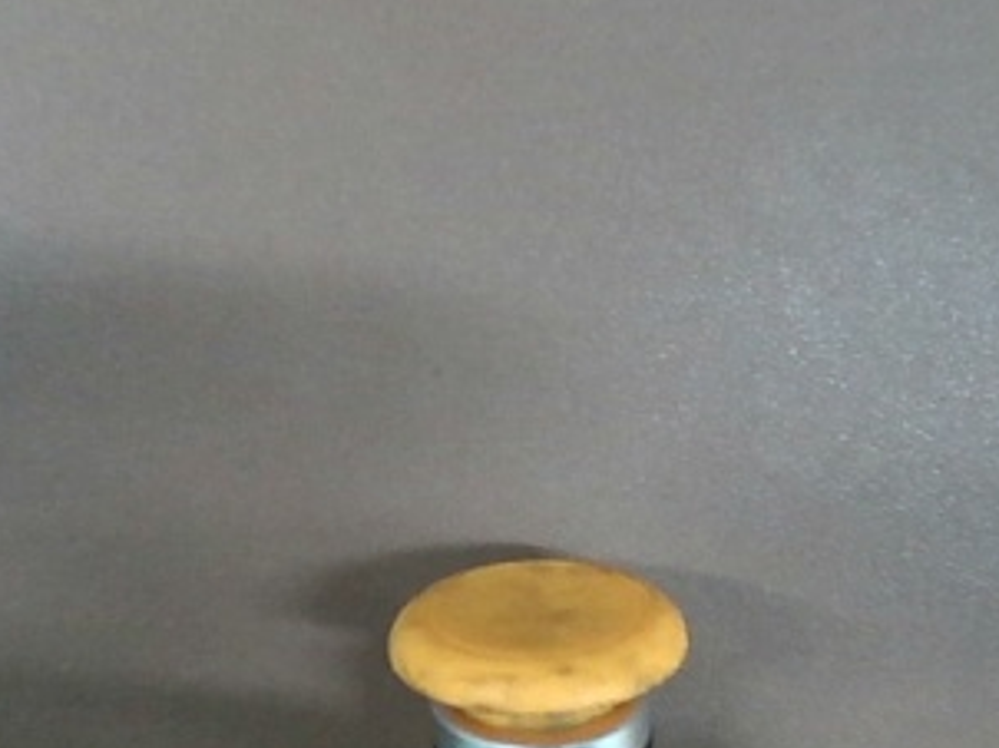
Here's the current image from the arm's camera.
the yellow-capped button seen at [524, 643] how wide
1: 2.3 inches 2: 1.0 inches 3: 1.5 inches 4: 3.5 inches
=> 3: 1.5 inches
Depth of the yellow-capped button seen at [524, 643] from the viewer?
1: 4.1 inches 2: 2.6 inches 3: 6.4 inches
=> 3: 6.4 inches
